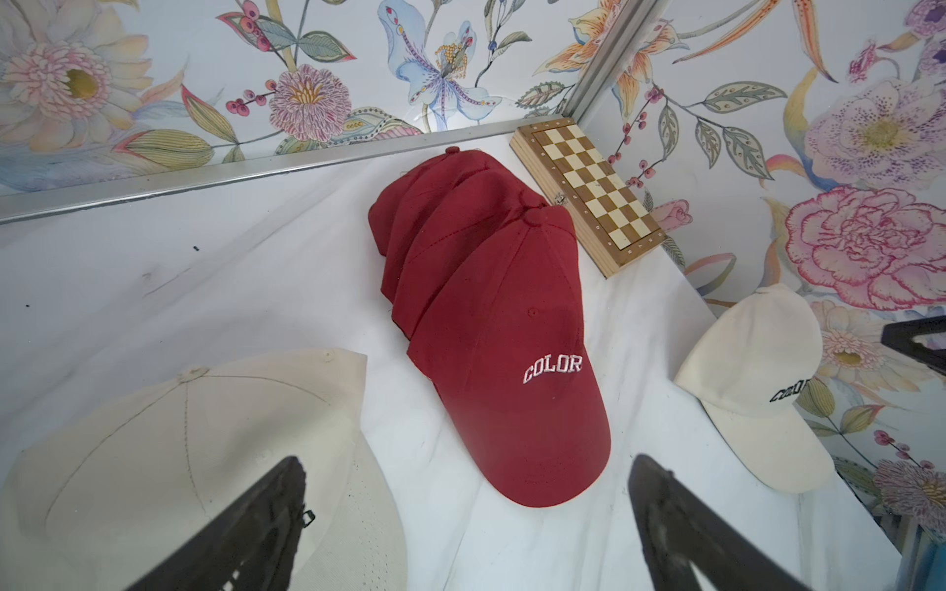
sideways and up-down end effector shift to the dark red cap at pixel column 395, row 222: 2.6 in to the left, 0.1 in up
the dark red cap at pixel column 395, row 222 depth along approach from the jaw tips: 9.0 in
